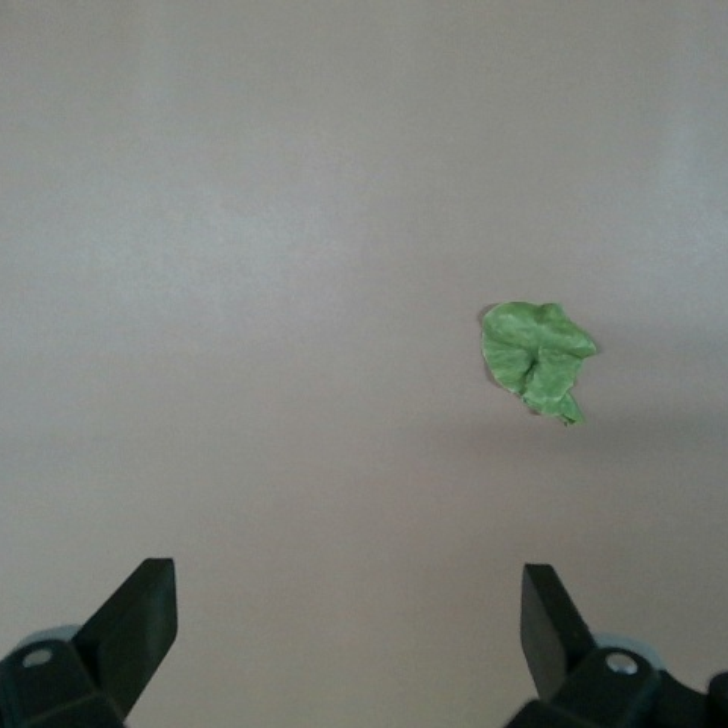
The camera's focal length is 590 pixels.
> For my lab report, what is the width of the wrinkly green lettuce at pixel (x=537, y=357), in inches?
3.9in
